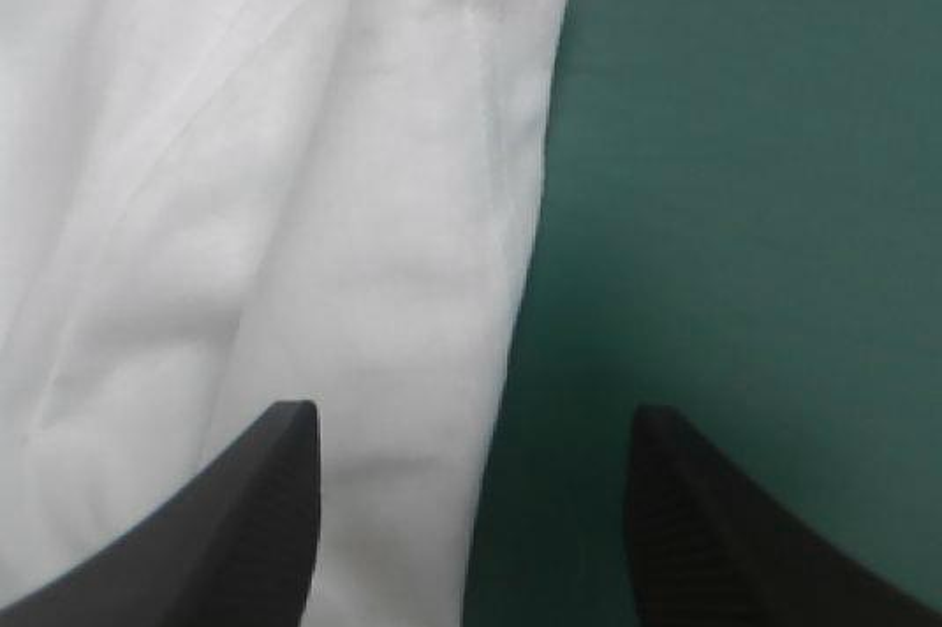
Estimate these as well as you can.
Q1. I need the approach-axis distance from the fingertips to the white cloth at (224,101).
A1. 0.062 meters

Q2. side-to-side offset of the white cloth from fingertips
A2. Left 0.047 meters

